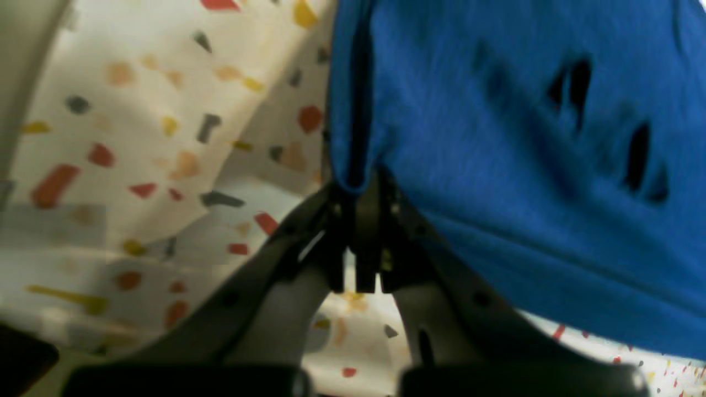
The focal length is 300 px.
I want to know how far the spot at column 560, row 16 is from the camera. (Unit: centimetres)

17.7 cm

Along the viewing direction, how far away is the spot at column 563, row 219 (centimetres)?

18.9 cm

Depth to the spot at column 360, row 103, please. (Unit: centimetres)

14.4 cm

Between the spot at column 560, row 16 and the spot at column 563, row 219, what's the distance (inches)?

4.8 in

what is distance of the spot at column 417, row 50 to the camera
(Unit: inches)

6.1 in

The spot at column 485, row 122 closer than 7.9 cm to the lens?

No

